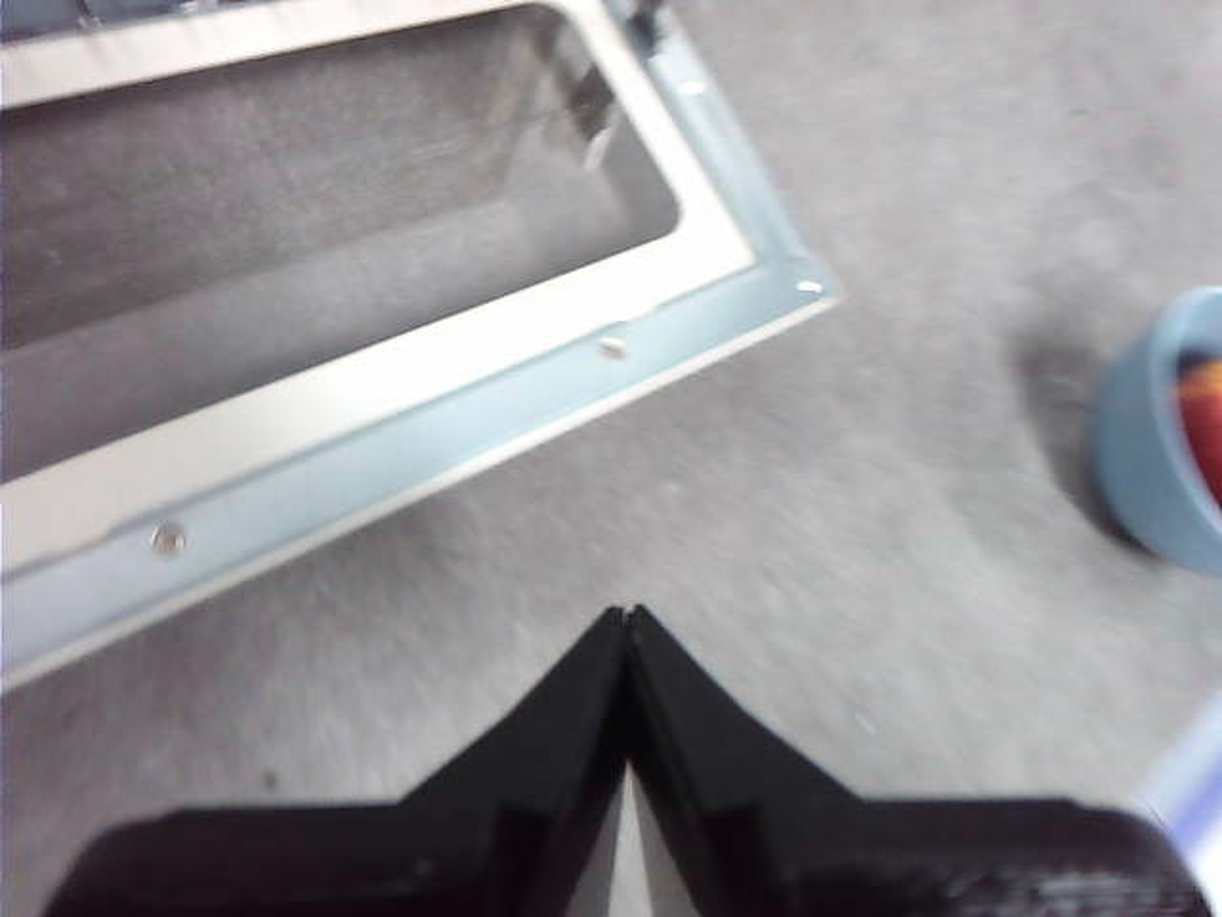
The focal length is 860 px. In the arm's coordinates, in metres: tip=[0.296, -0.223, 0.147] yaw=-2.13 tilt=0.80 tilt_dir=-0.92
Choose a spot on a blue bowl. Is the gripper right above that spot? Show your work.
Blue bowl: pixel (1152, 482)
Where the gripper would land: (461, 739)
Error right in the picture: about 0.247 m
Error up in the picture: about 0.094 m
Picture right, in the arm's axes = (cos(yaw), sin(yaw)) = (cos(-2.13), sin(-2.13)) = (-0.531, -0.848)
Picture up, in the arm's axes = (-sin(yaw), cos(yaw)) = (0.848, -0.531)
Move = error right * picture right + error up * picture up = 0.247 * (-0.531, -0.848) + 0.094 * (0.848, -0.531) = (-0.051, -0.259) m
Goal = tip + move = (0.296, -0.223) + (-0.051, -0.259) = (0.245, -0.482) m
Distance to move = sqrt((-0.051)^2 + (-0.259)^2) = 0.264 m
Lined up (within 0.02 m)? 0.264 >= 0.02, so no
